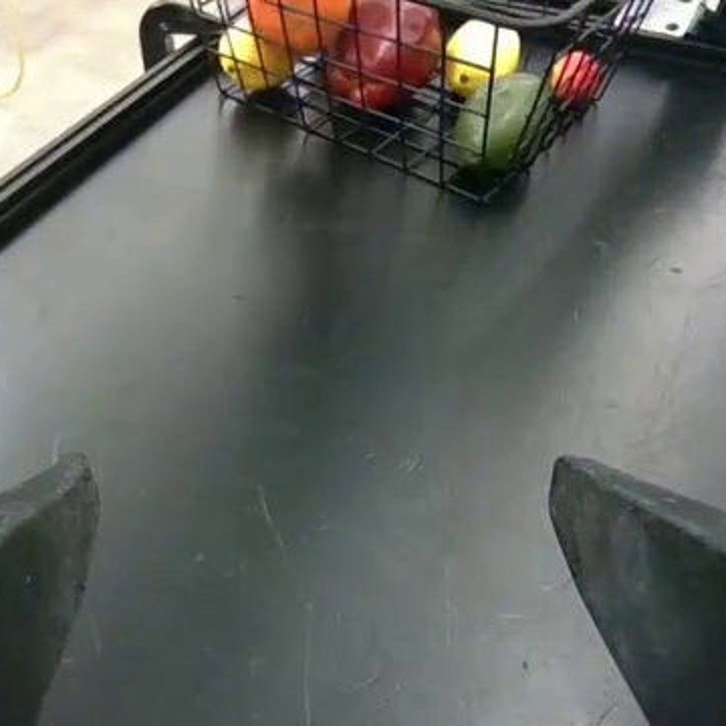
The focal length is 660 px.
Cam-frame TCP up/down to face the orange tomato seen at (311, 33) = up
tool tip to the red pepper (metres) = 0.384
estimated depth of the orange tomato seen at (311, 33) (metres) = 0.453
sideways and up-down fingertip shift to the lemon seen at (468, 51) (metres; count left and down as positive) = [-0.126, -0.109]
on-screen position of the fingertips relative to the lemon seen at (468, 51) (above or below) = below
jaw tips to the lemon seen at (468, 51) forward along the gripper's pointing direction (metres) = 0.403
